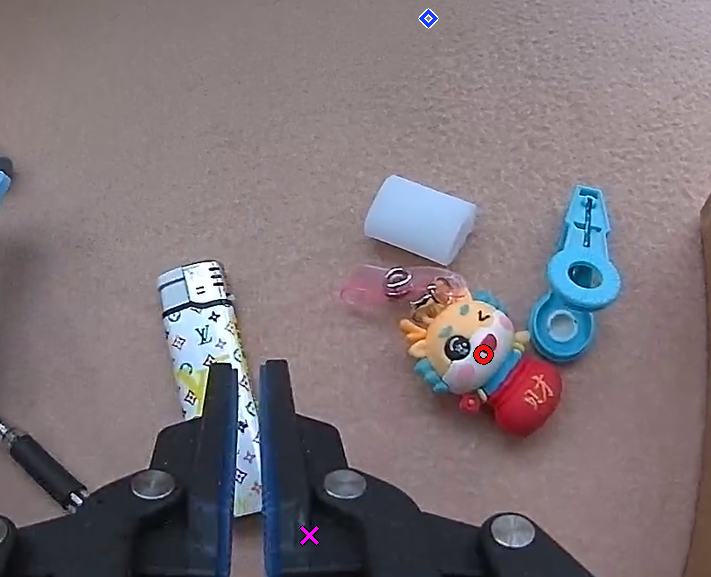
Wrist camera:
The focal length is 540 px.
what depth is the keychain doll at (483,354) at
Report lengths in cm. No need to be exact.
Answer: approx. 14 cm
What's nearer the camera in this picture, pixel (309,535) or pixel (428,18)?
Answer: pixel (309,535)
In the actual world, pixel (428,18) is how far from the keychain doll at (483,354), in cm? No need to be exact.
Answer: approx. 13 cm
